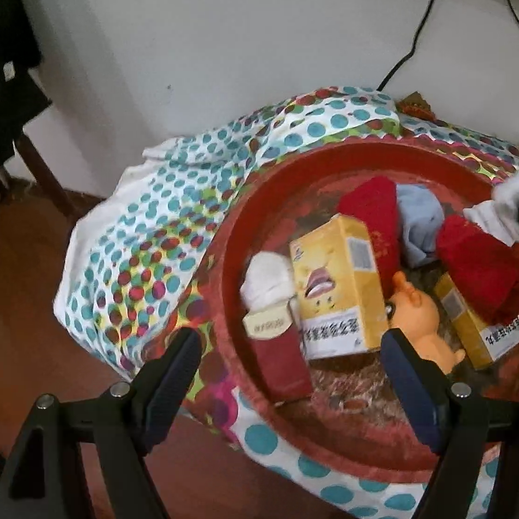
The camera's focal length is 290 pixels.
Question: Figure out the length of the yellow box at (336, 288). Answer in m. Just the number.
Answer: 0.084

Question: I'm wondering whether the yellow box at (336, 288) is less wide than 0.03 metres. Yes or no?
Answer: no

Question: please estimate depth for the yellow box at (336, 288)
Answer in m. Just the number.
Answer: 0.172

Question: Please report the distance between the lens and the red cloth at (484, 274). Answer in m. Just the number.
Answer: 0.165

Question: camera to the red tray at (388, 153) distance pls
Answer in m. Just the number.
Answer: 0.300

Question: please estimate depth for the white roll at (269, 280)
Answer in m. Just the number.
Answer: 0.206

